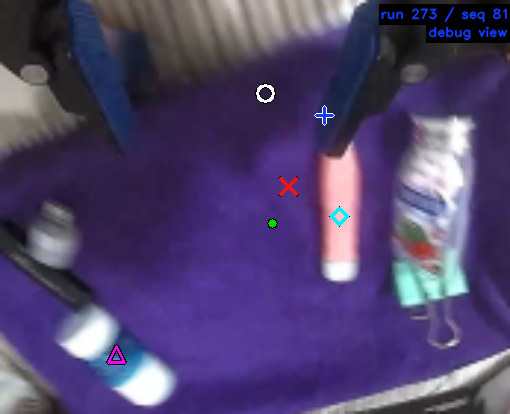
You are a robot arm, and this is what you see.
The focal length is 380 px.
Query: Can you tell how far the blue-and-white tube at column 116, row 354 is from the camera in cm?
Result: ~21.6 cm.
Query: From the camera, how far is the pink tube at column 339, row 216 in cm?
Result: ~18.7 cm.
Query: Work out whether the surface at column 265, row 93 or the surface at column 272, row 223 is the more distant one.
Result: The surface at column 272, row 223.
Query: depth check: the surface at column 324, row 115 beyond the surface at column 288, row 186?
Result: No.
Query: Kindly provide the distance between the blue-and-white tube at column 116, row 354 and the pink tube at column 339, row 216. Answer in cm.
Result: ~15.8 cm.
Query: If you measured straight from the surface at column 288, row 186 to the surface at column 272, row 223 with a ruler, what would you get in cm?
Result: ~2.3 cm.
